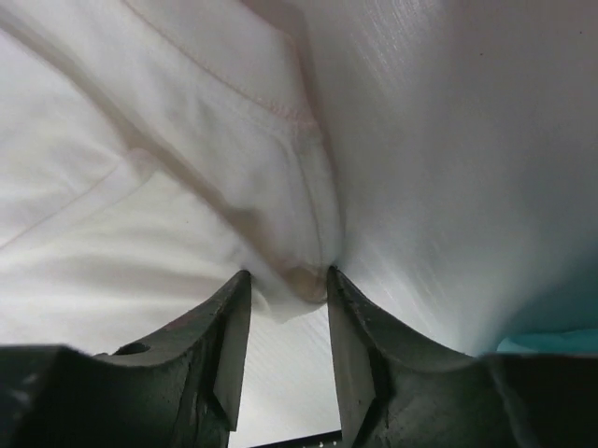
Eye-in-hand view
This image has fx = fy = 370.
What's the z-distance of the white cloth located at column 187, row 168 from the camera (millimeters)?

127 millimeters

Would you say the point at column 208, row 59 lies more than 56 millimeters from where the camera is? Answer yes or no.

Yes

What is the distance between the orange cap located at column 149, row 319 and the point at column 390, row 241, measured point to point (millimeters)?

Not in view

